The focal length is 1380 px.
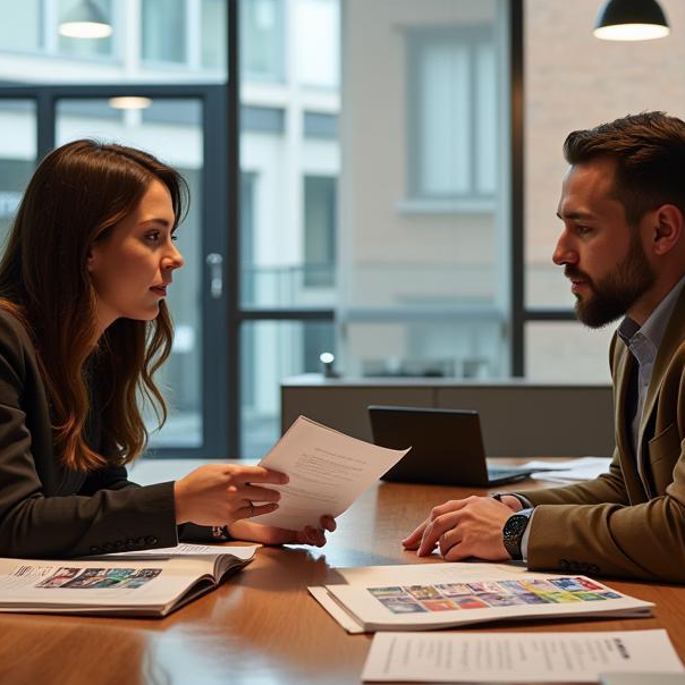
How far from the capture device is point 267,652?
1451mm

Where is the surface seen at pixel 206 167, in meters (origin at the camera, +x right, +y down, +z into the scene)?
(-0.67, -0.86, 6.76)

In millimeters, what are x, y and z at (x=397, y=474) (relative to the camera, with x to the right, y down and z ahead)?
(115, 276, 2890)

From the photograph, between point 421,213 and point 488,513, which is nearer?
point 488,513

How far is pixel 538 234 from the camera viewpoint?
6650 mm

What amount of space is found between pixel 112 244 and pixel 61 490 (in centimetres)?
40

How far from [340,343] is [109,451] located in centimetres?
401

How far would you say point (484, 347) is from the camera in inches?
252

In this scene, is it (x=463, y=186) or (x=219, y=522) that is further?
(x=463, y=186)

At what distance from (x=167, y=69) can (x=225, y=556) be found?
17.2ft

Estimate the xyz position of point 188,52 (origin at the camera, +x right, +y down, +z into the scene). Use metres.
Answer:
(-0.76, -1.43, 6.75)

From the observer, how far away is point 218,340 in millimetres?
6718

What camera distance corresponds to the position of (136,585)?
1.71 metres

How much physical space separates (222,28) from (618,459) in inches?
187

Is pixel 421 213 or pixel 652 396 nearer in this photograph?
pixel 652 396

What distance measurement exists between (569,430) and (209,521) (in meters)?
2.76

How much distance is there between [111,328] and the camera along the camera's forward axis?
2.45 m

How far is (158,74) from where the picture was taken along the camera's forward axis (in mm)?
6780

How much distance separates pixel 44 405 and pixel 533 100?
5.46m

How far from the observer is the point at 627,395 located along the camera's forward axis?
230 cm

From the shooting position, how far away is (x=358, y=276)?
639 cm
